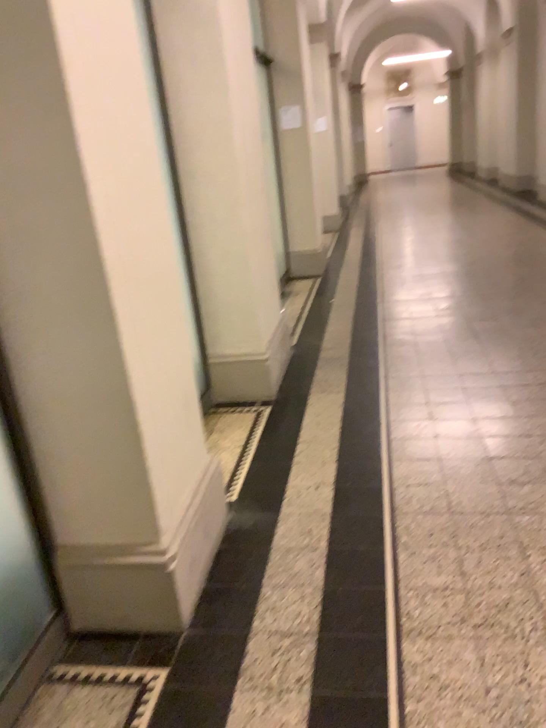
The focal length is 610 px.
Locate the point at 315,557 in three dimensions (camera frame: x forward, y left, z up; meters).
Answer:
(2.13, -0.15, -0.71)

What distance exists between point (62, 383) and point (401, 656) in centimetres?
119

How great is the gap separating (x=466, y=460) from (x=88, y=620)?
1.65 meters

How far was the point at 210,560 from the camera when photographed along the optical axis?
2172 mm

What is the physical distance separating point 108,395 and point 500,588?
132 centimetres

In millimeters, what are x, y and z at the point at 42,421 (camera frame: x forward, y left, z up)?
(1677, 633, -179)

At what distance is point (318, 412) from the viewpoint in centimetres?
330

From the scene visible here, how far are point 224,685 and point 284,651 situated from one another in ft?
0.64

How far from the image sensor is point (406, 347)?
13.5ft

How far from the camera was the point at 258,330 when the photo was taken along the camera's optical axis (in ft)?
12.0

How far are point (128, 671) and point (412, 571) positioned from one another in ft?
3.06

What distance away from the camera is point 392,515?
7.60ft

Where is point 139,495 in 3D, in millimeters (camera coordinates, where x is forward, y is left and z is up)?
(1727, 377, -395)

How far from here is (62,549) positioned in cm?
180

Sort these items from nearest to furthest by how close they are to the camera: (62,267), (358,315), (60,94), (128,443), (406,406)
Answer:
(60,94)
(62,267)
(128,443)
(406,406)
(358,315)

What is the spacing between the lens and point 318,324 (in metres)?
4.88

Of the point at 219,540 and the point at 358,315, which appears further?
the point at 358,315

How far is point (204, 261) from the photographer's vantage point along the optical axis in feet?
10.7

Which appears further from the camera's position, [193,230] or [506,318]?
[506,318]

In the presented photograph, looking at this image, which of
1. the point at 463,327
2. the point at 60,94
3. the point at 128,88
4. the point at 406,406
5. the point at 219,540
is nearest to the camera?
the point at 60,94

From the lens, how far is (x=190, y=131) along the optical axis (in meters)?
3.07

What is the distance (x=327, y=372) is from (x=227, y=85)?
177cm

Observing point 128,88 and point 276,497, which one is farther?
point 276,497
